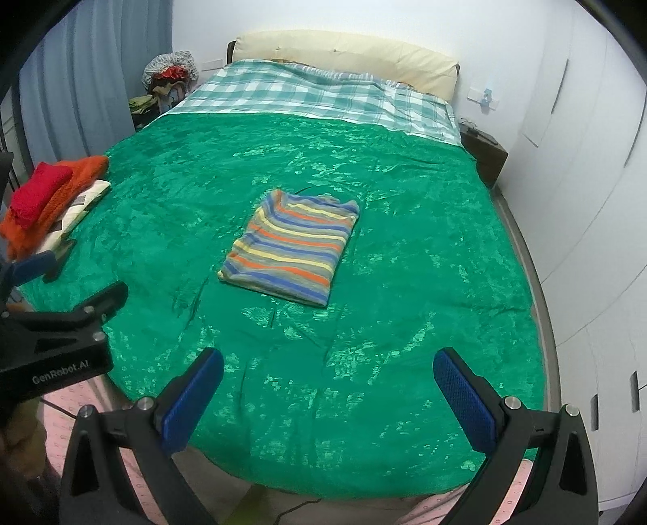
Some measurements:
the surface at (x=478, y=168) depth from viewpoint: 1394 mm
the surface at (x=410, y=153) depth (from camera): 824 mm
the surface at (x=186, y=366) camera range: 308 mm
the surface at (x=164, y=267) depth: 411 mm
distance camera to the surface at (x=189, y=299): 378 mm
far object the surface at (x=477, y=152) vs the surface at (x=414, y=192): the surface at (x=477, y=152)
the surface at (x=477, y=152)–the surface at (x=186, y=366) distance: 1866 mm
